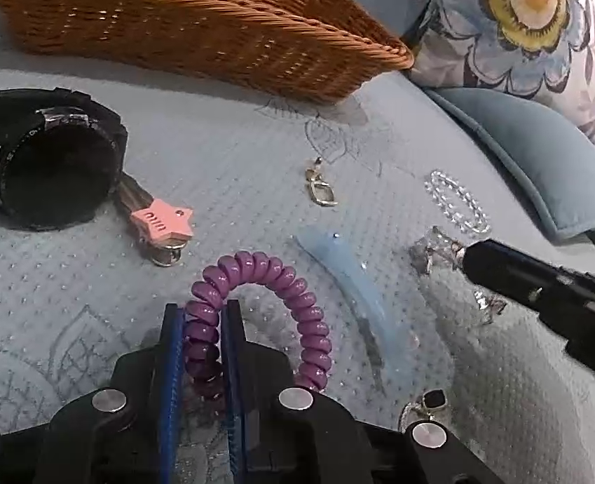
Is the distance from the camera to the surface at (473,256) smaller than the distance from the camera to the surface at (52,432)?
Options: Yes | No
No

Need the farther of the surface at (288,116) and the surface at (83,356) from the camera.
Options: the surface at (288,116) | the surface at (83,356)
the surface at (288,116)

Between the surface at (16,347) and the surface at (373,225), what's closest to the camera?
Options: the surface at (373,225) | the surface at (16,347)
the surface at (16,347)

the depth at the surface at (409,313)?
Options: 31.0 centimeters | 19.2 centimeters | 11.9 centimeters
19.2 centimeters

